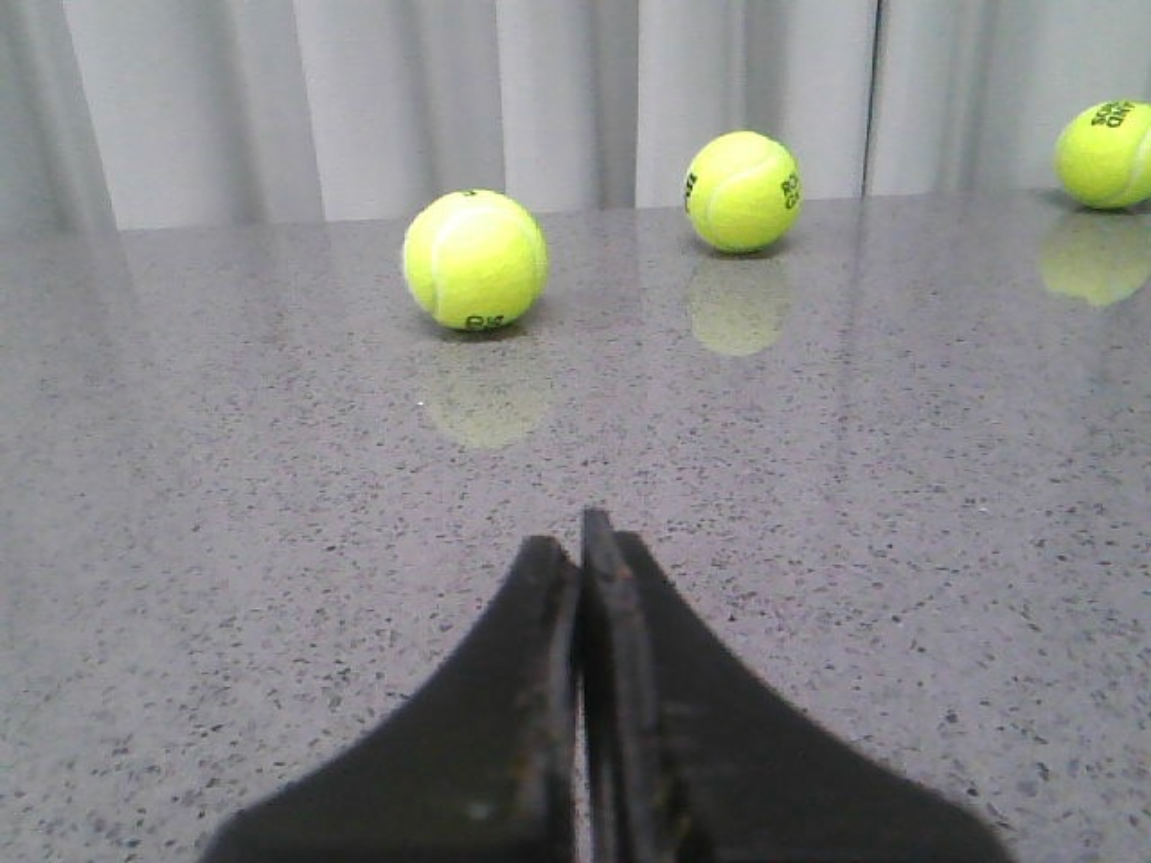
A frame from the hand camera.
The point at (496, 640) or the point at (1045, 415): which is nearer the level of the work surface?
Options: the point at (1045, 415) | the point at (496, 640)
the point at (1045, 415)

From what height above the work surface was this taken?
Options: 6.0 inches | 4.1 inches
6.0 inches

